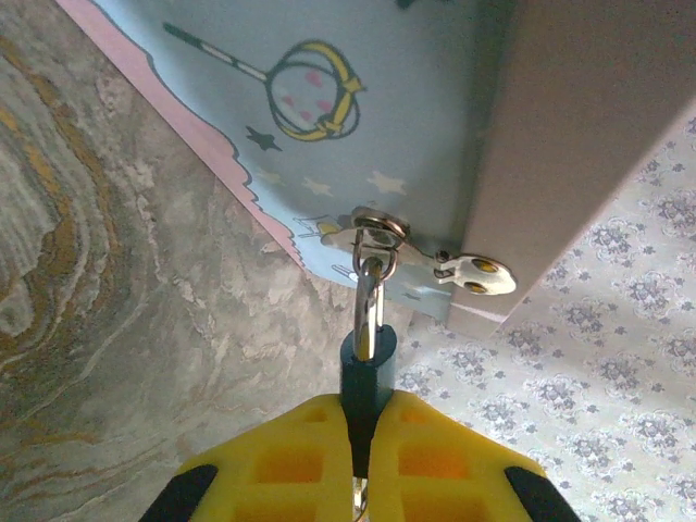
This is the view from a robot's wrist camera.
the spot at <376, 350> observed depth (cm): 8.2
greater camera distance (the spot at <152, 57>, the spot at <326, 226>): spot at <326, 226>
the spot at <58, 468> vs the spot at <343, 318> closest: spot at <58, 468>
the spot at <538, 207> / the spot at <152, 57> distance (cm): 6.2
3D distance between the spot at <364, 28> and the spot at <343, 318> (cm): 21.4
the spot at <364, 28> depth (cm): 4.5
